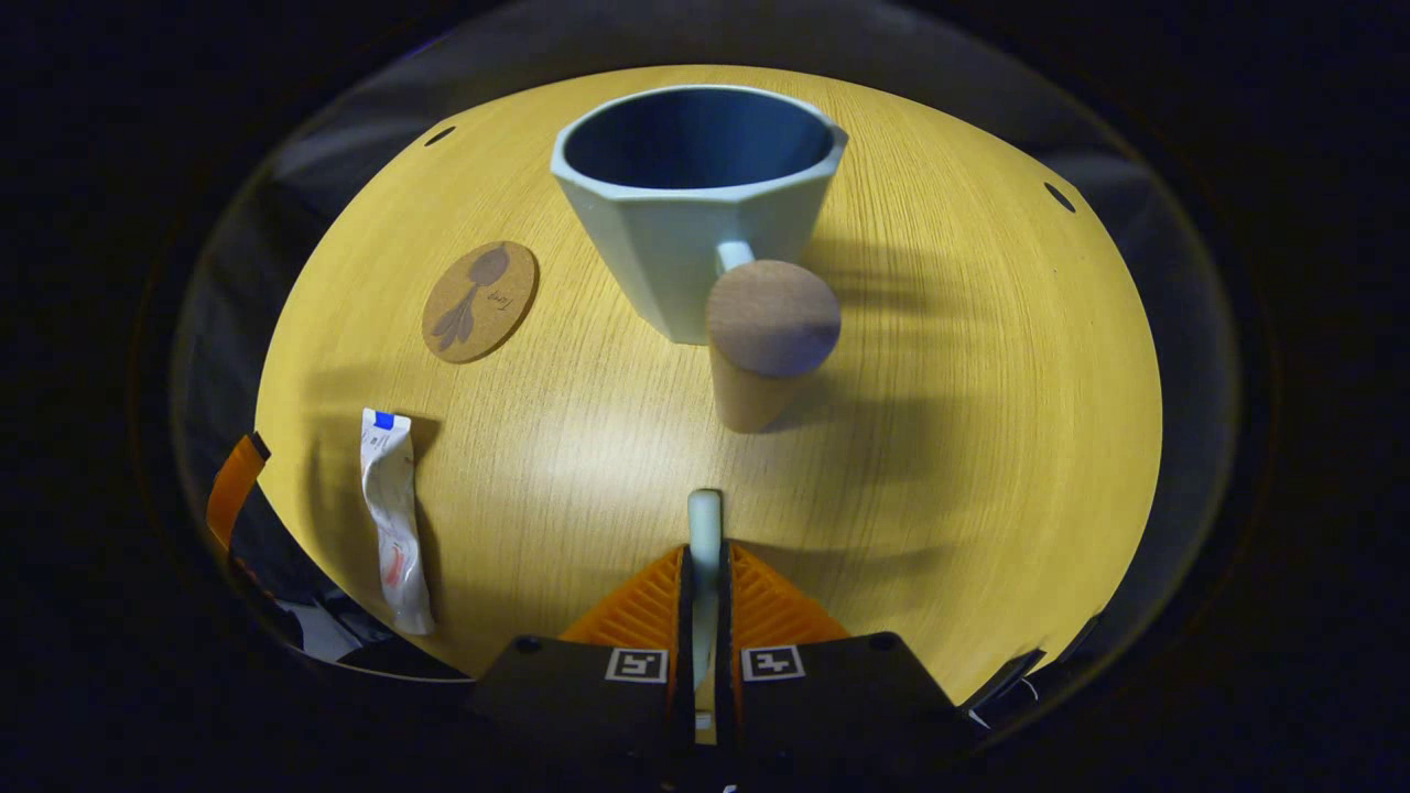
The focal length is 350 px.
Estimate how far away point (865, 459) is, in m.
0.146
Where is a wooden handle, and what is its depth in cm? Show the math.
Pixel: (771, 306)
Endpoints: (710, 351), (837, 337)
Size in pixels = √((837 − 710)² + (351 − 337)²) = 128 px
Physical size ≈ 1.9 cm
Depth = focal length × physical size / size in pixels = 350 × 1.9 / 128 = 5.2 cm
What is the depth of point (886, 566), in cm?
13.7
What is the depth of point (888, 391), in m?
0.150
